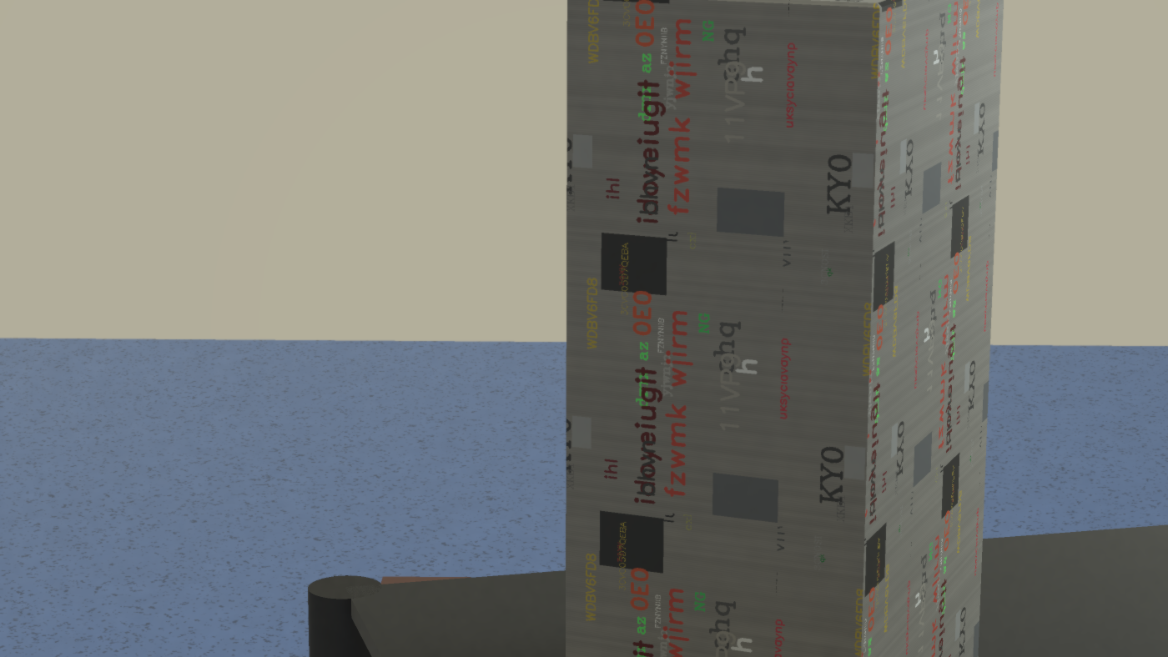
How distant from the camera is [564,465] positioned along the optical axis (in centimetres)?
421.1

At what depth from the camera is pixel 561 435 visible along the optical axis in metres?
4.391

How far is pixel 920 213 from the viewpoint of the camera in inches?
21.43

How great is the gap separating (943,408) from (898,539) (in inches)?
1.56

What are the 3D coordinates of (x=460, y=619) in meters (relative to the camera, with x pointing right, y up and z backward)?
(-0.031, -0.074, -0.671)

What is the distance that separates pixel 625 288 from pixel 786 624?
3.00 inches

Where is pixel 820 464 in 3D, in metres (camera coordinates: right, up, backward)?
(0.047, -0.027, -0.527)

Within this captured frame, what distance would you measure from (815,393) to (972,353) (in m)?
0.084

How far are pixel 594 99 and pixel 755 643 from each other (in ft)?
0.382

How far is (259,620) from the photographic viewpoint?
3.470 meters

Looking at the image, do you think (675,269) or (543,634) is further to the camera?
(543,634)

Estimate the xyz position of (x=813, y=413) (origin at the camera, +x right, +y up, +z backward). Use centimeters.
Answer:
(4.6, -1.7, -52.5)

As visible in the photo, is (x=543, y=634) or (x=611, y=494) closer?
(x=611, y=494)

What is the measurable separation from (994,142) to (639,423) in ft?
0.388

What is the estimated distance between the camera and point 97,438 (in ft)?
14.299

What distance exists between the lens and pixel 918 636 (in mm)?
574

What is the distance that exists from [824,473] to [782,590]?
1.07 inches

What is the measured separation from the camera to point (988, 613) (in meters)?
0.677

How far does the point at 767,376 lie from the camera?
0.527 m

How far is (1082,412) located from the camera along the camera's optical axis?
14.948ft

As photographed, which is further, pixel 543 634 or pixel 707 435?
pixel 543 634
